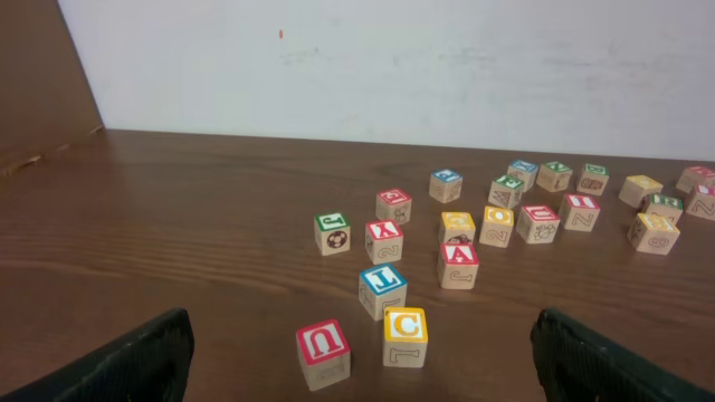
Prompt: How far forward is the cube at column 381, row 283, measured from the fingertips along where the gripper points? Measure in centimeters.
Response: 16.6 cm from the fingertips.

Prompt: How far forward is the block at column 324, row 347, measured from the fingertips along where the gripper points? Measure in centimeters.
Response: 10.4 cm from the fingertips.

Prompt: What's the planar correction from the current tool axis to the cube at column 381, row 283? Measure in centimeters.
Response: Move 1.8 cm right and 11.8 cm down.

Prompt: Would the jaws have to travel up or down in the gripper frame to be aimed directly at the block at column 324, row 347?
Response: It's down in the gripper's frame.

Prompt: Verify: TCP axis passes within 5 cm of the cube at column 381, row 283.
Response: No.

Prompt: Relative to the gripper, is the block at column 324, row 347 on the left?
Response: Yes.

